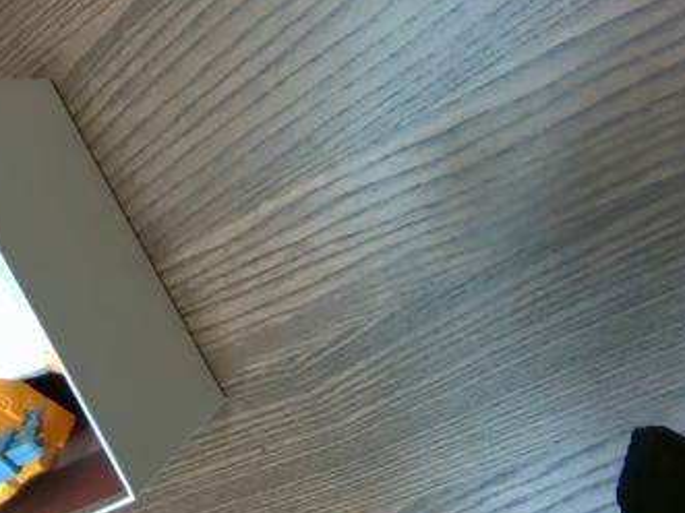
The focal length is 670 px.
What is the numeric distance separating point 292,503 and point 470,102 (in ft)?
0.734

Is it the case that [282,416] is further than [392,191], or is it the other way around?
[282,416]

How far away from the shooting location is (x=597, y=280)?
292 mm

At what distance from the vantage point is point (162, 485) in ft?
1.243

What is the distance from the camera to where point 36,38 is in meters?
0.327

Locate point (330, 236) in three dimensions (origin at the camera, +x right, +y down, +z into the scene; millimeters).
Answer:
(-6, -10, 316)

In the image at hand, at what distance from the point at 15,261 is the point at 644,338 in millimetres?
261

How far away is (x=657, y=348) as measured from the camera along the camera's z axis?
294 millimetres

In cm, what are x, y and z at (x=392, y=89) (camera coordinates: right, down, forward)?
(2.1, -7.3, 29.2)

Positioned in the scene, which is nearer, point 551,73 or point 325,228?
point 551,73

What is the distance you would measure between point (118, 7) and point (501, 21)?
7.05 inches

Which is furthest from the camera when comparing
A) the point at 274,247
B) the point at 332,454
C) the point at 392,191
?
the point at 332,454

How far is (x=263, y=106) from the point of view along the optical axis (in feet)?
1.008

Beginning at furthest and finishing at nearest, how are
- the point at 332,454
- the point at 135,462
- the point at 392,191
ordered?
the point at 332,454, the point at 392,191, the point at 135,462

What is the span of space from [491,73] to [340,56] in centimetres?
6.5

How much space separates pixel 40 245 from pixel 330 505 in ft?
0.644

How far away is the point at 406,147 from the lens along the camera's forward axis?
297 millimetres

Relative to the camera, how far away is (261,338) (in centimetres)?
33.9

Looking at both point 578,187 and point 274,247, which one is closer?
point 578,187

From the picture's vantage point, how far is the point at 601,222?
0.937 ft

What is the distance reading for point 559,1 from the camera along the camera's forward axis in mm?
267

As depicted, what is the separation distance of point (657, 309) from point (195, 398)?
8.29 inches

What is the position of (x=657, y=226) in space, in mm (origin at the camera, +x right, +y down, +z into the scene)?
(127, -13, 281)
